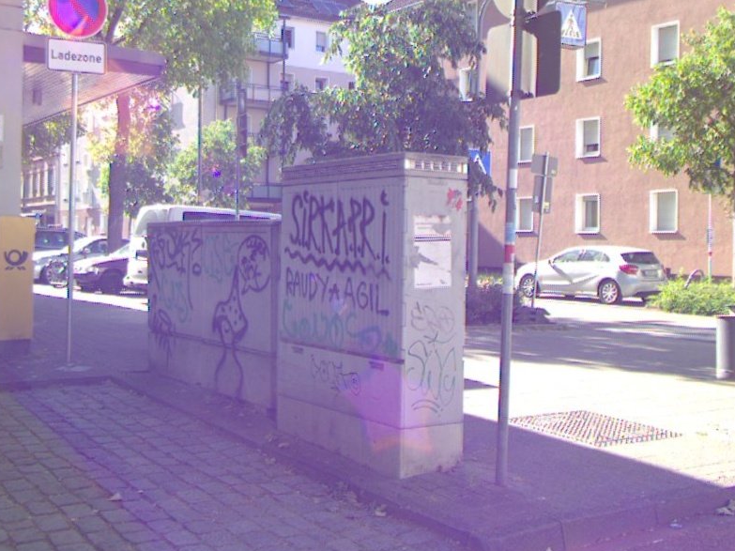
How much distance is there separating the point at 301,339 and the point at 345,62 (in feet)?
28.0

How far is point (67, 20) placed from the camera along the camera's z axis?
28.8 ft

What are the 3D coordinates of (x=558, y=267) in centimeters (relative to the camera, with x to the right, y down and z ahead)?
(499, -23, 2513)

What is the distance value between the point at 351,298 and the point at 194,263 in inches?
94.4

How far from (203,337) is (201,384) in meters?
0.38

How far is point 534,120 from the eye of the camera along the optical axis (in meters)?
37.6

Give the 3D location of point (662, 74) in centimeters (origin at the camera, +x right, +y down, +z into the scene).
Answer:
(640, -426, 2081)

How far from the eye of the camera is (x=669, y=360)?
1073 centimetres

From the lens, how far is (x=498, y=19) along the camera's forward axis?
5410mm

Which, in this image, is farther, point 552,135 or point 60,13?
point 552,135

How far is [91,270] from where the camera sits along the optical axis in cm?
2168

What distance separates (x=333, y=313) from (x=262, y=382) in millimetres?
1359

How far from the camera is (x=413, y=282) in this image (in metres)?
5.61

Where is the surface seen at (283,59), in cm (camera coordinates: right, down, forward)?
(-530, -1304, 5741)

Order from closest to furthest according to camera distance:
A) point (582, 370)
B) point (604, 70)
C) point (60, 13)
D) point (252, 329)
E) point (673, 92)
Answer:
point (252, 329) → point (60, 13) → point (582, 370) → point (673, 92) → point (604, 70)

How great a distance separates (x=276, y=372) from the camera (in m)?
6.58

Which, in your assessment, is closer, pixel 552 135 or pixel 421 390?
pixel 421 390

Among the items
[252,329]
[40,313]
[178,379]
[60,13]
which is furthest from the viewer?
[40,313]

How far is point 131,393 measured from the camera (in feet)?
25.6

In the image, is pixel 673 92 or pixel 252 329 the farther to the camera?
pixel 673 92

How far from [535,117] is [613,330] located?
2427cm

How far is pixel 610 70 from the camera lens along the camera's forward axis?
34551 millimetres

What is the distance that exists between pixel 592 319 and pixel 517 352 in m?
6.33
